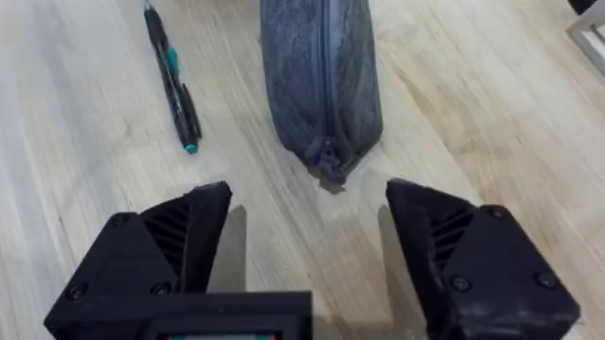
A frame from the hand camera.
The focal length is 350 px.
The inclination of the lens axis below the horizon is 72°.
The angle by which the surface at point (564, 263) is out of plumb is 90°.
